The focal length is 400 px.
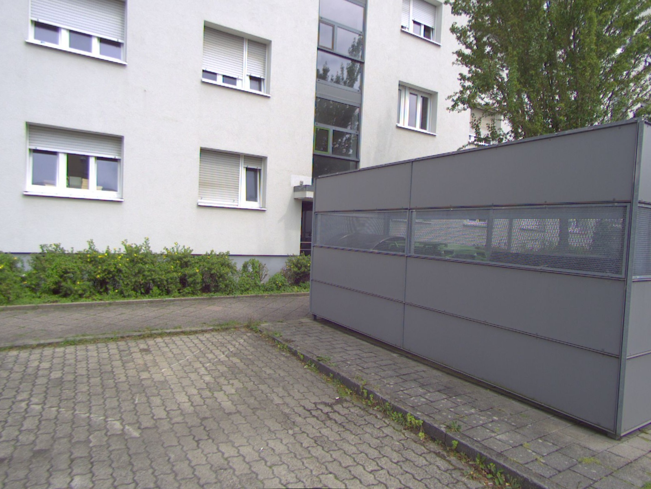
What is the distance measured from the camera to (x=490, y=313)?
3.84m

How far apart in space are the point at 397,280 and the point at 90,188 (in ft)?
23.1

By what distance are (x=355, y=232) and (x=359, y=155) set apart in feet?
22.0

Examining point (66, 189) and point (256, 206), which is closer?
point (66, 189)

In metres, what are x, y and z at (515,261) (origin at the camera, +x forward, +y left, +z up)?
(3.61, -1.68, -0.15)

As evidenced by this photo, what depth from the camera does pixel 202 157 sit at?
9.65 meters

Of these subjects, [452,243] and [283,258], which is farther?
[283,258]

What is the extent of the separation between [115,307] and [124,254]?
1.49 metres

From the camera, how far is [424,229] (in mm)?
4574

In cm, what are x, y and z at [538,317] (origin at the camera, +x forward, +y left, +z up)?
(344, -178, -59)

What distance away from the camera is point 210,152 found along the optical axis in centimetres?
976

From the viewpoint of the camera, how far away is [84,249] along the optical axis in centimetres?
750

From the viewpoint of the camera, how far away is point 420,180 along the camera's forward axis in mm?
4596

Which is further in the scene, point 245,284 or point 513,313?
point 245,284

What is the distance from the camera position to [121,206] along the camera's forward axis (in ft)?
28.0

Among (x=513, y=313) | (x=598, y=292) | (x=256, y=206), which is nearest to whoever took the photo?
(x=598, y=292)

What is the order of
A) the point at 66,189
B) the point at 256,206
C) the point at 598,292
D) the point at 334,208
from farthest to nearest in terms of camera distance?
1. the point at 256,206
2. the point at 66,189
3. the point at 334,208
4. the point at 598,292

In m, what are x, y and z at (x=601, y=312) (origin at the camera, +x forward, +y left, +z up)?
(3.08, -2.06, -0.49)

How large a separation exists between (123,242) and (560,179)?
7636 millimetres

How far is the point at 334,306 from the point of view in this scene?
6.10m

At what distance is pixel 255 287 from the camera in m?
8.47

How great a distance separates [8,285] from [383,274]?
6014 millimetres

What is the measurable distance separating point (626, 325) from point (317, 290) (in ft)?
13.5
